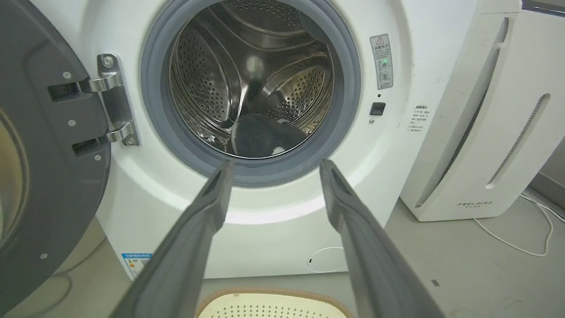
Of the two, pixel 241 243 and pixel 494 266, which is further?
pixel 494 266

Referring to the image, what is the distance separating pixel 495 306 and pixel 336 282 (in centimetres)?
44.1

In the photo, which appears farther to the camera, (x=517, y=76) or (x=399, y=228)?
(x=399, y=228)

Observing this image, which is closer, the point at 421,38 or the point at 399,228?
the point at 421,38

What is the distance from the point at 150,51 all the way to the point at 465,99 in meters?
0.766

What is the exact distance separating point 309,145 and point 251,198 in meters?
0.159

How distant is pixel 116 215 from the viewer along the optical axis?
1.351 feet

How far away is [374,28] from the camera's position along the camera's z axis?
1.001 ft

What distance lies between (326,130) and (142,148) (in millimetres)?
326

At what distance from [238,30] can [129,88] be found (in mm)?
412

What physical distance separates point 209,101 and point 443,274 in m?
0.903

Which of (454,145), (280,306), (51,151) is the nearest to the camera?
(51,151)

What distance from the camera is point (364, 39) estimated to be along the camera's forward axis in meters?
0.312

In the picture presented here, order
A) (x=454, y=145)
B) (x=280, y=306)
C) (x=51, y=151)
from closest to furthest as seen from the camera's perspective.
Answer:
1. (x=51, y=151)
2. (x=280, y=306)
3. (x=454, y=145)

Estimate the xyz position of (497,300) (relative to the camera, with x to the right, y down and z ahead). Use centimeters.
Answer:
(60.9, 41.2, 56.3)

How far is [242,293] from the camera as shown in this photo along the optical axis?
412 mm

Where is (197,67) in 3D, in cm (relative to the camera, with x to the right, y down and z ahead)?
(-25.6, -26.6, 66.5)

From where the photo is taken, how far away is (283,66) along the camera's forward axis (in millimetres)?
681

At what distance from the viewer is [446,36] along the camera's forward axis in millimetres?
301

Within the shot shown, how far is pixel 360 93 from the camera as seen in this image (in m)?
0.358

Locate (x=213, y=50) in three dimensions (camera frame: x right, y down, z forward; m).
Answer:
(-0.204, -0.314, 0.654)

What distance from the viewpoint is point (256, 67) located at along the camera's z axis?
0.683 m

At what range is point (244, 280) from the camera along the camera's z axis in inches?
22.36
